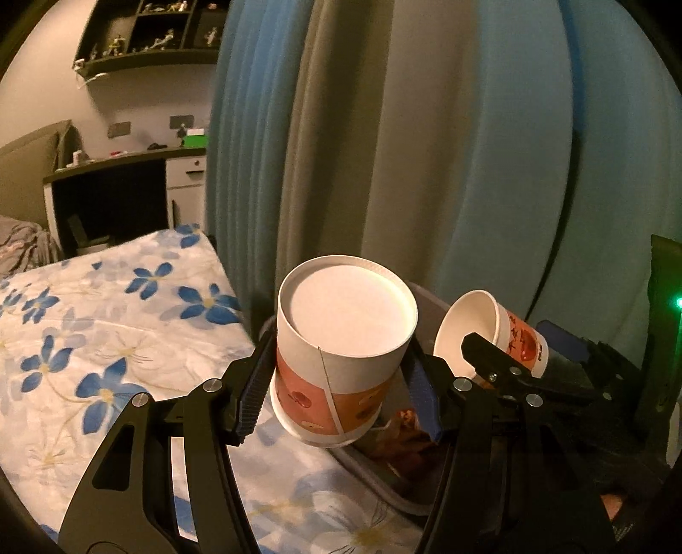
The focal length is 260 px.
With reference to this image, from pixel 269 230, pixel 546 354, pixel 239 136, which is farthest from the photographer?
pixel 239 136

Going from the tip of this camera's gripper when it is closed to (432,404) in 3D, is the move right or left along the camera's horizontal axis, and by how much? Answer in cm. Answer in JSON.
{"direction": "right", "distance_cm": 3.0}

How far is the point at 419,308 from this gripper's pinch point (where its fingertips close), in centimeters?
23.9

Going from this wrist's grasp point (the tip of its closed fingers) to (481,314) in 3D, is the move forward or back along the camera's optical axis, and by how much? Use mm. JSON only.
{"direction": "forward", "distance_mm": 35}

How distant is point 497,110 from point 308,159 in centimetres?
25.9

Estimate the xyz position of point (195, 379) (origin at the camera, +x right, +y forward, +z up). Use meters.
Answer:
(-0.137, 0.207, -0.102)

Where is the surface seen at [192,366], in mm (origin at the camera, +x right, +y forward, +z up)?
(-146, 219, -95)

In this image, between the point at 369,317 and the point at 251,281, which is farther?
the point at 251,281

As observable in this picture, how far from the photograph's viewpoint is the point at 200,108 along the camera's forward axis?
4.313ft

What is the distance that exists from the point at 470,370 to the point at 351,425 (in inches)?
3.32

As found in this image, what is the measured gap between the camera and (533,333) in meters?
0.148

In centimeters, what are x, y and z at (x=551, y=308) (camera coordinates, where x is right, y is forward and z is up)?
(23.0, 20.7, -3.9)

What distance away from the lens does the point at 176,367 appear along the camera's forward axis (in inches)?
8.36

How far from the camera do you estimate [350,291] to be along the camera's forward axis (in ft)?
0.349

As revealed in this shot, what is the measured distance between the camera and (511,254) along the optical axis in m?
0.237

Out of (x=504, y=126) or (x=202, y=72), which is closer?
(x=504, y=126)

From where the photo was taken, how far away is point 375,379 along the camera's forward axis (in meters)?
0.092

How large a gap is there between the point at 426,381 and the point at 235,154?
76.8cm

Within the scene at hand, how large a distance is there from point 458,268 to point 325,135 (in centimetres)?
25.4

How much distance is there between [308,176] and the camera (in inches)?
14.02

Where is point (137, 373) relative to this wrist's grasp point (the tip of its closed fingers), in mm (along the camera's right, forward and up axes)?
(-202, 58, -67)

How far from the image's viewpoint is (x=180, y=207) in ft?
3.591

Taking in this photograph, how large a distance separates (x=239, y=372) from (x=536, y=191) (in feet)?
0.944

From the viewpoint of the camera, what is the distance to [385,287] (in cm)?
11.1

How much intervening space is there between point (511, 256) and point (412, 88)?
0.761 ft

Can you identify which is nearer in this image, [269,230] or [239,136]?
[269,230]

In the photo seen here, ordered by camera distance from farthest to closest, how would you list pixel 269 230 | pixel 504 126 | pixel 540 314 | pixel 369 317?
pixel 269 230, pixel 540 314, pixel 504 126, pixel 369 317
